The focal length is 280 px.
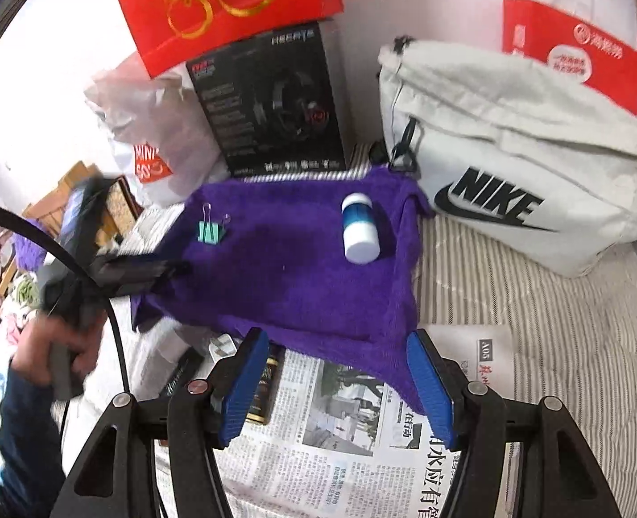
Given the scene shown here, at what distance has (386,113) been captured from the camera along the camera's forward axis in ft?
0.881

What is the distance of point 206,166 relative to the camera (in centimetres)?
43.4

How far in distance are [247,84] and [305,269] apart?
0.268 metres

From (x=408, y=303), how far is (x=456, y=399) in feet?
0.513

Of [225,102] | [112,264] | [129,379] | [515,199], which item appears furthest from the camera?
[225,102]

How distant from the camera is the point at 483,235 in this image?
279 millimetres

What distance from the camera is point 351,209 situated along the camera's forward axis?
29.6cm

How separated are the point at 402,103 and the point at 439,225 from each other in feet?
0.485

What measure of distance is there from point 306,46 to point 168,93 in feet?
0.784

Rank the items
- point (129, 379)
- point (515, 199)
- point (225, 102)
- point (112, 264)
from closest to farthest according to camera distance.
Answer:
1. point (515, 199)
2. point (112, 264)
3. point (129, 379)
4. point (225, 102)

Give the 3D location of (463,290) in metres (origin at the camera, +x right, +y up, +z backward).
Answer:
(0.144, -0.031, -0.246)

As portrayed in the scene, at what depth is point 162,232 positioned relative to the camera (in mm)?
433

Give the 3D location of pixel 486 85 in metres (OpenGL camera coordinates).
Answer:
(0.164, 0.176, -0.195)

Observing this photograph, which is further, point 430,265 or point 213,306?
point 213,306

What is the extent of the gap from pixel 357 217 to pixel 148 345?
0.302m

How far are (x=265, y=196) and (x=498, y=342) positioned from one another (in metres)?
0.337

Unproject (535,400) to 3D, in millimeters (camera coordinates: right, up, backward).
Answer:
(186, -123, -158)

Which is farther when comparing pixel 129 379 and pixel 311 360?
pixel 129 379

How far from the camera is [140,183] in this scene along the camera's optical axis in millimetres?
414

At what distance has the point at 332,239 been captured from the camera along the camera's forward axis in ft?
1.047

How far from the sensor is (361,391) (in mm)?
211

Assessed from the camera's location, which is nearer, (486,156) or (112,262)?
(486,156)

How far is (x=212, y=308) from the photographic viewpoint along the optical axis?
298mm
